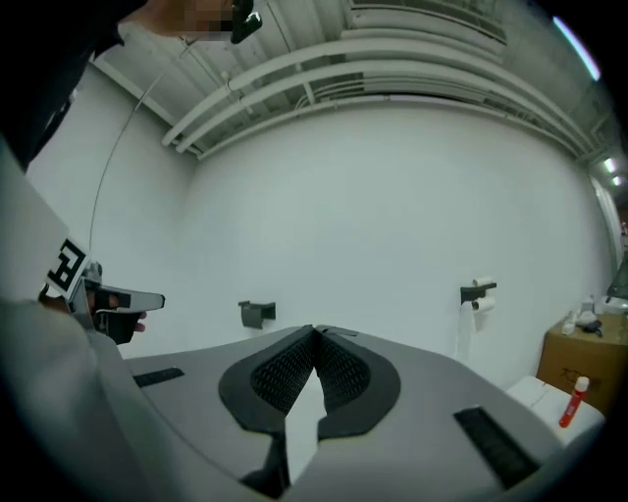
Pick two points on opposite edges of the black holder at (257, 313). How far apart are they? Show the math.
Actual size ≈ 17.5 cm
Edges: (241, 315), (275, 315)
Size in pixels = 275 − 241 = 34 px
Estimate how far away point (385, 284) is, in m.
0.65
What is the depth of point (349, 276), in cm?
69.7
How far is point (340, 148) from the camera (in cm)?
85.7
